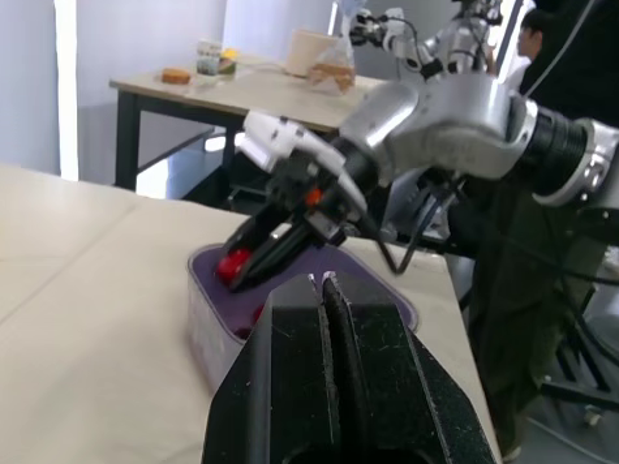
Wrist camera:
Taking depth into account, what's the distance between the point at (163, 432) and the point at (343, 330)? Estimated: 286 mm.
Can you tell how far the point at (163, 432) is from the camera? 316 mm, roughly.
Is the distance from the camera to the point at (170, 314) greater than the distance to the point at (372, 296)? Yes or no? yes
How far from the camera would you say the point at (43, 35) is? Around 1060 mm.
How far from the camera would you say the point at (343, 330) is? Estimated at 73 mm.
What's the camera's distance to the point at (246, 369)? It's about 67 mm away.
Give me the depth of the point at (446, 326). Depth: 491 mm.
